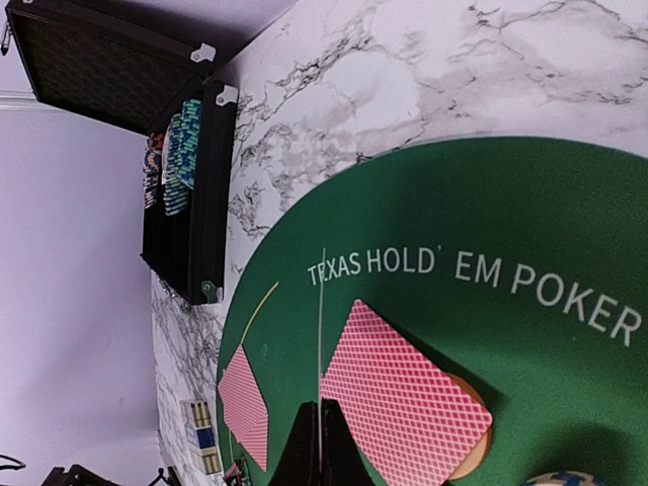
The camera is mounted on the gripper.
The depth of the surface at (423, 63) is fourteen centimetres.
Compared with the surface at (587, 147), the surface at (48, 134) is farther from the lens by forty-three centimetres.
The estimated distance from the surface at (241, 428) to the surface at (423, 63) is thirty-one centimetres.
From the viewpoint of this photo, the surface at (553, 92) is nine centimetres away.
